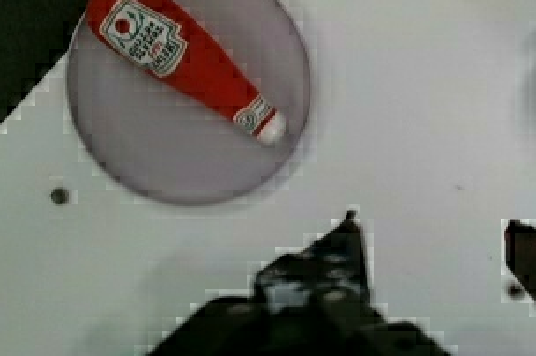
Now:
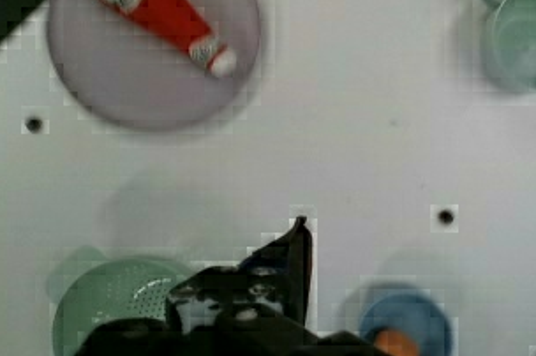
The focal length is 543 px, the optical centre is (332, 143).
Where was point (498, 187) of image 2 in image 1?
[436, 92]
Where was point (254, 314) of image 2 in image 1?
on the gripper
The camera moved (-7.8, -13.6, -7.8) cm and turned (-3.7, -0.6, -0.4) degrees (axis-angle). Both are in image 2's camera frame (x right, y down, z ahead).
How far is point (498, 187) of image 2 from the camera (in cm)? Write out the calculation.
Match in image 1: (436, 92)
Lens distortion: small
Corrected for the turn = (436, 92) rotated by (3.7, 0.6, 0.4) degrees = (443, 57)
Parallax in y = 57 − 187 = -130 px
Pixels from centre = 57 − 143 = -86 px
Depth = (focal length × move down − pixels from centre × move ahead) ÷ parallax = (543 × (-13.6) − (-86) × (-7.8)) ÷ (-130) = (-7384.8 − 670.8) ÷ (-130) = -8055.6 ÷ (-130) = 62.0 cm
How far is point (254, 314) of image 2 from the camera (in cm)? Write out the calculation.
Match in image 1: it moves with the camera, so can't triangulate
Depth ≈ 10.1 cm
